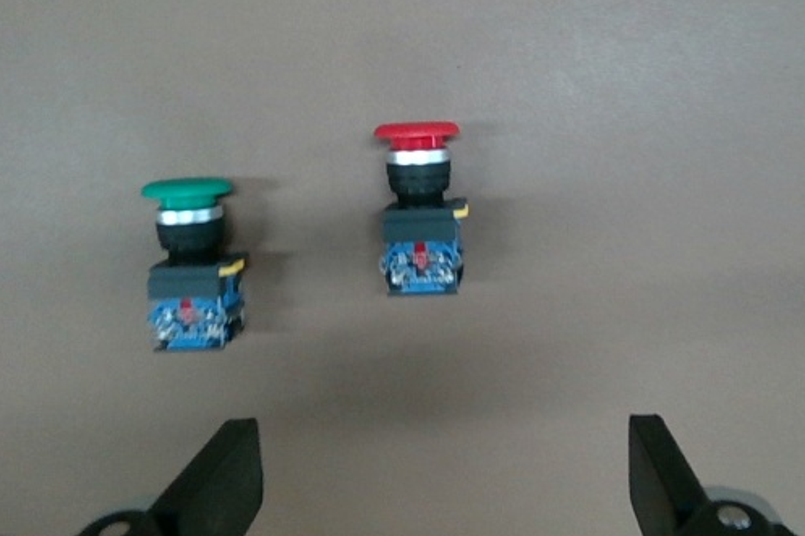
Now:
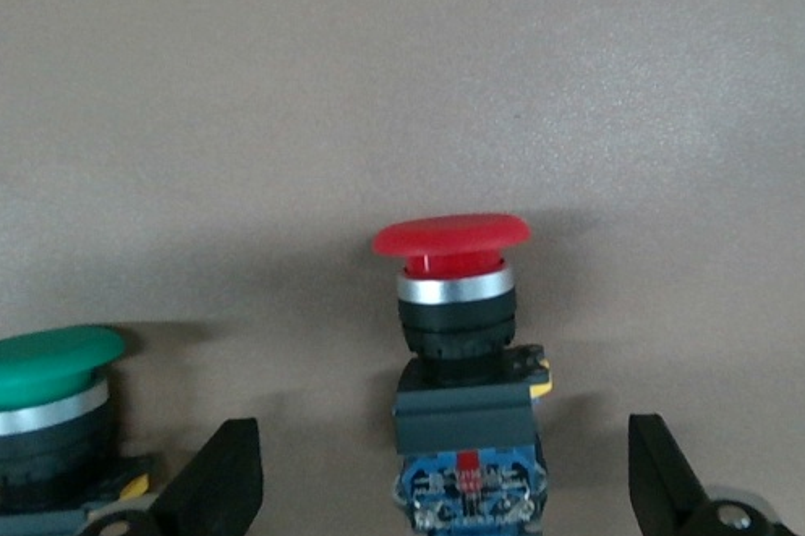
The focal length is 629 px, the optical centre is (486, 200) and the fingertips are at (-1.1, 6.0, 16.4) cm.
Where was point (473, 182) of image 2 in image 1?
[432, 103]
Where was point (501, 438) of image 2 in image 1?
[437, 236]
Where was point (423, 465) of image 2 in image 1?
[396, 249]
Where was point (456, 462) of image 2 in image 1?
[413, 248]
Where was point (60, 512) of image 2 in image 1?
[203, 267]
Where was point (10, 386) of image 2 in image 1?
[177, 196]
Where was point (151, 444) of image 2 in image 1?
[243, 247]
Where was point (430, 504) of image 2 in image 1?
[399, 270]
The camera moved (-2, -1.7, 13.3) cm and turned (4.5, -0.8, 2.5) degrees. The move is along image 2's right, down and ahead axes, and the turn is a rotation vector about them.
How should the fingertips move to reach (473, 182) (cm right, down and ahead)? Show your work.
Same point in image 1: (432, 103)
Lens distortion: small
Without the rotation = (432, 103) rotated by (-4.5, 0.8, -2.5) degrees = (438, 155)
Shift in x = 438 - 473 = -35 px
Pixels from centre = 438 - 486 = -48 px
Depth = (focal length · move right - pixels from centre · move ahead) / shift = (629 · (-2) - (-48) · 13.3) / (-35) = (-1258 - (-638.4)) / (-35) = -619.6 / (-35) = 17.7 cm
Right of the camera = (x - centre x) · depth / focal length = (473 - 486) · 17.7 / 629 = -0.4 cm
Down from the camera = (y - centre y) · depth / focal length = (182 - 200) · 17.7 / 629 = -0.5 cm
From the fingertips = (right, down, depth) - fingertips = (-0.4, -0.5, 17.7) - (-1.1, 6.0, 16.4) = (0.7, -6.5, 1.3) cm
Between the fingers? no
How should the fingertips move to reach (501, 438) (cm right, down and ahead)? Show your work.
Same point in image 1: (437, 236)
Lens distortion: small
Without the rotation = (437, 236) rotated by (-4.5, 0.8, -2.5) degrees = (448, 288)
Shift in y = 288 - 438 = -150 px
Pixels from centre = 288 - 200 = 88 px
Depth = (focal length · move down - pixels from centre · move ahead) / shift = (629 · (-1.7) - 88 · 13.3) / (-150) = (-1069.3 - 1170.4) / (-150) = -2239.7 / (-150) = 14.9 cm
Right of the camera = (x - centre x) · depth / focal length = (501 - 486) · 14.9 / 629 = 0.4 cm
Down from the camera = (y - centre y) · depth / focal length = (438 - 200) · 14.9 / 629 = 5.6 cm
From the fingertips = (right, down, depth) - fingertips = (0.4, 5.6, 14.9) - (-1.1, 6.0, 16.4) = (1.5, -0.4, -1.5) cm
Between the fingers? yes
